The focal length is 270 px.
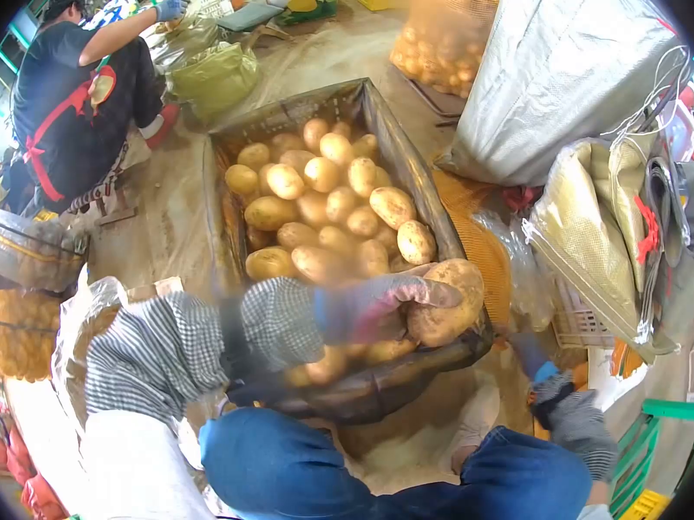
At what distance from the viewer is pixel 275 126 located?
22.28 inches

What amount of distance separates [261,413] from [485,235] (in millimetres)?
598

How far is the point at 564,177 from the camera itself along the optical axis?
307 millimetres

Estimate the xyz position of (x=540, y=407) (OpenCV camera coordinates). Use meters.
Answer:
(0.342, 0.259, 0.322)

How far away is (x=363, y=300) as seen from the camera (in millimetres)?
233

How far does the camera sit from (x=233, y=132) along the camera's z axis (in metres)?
0.52

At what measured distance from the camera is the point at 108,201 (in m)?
0.74

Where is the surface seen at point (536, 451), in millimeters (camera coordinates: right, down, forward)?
(221, 221, 188)

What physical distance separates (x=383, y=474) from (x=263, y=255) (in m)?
0.64

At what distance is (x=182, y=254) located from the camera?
68.8 cm

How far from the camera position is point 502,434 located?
1.055 feet

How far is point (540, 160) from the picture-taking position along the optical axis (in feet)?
1.46

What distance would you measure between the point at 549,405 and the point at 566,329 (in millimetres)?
348

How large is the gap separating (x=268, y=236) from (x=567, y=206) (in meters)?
0.57

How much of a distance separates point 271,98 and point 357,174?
1.923 feet

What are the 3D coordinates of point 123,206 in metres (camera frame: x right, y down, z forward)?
(-0.824, -0.199, 0.709)

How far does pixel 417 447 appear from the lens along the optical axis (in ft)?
1.73
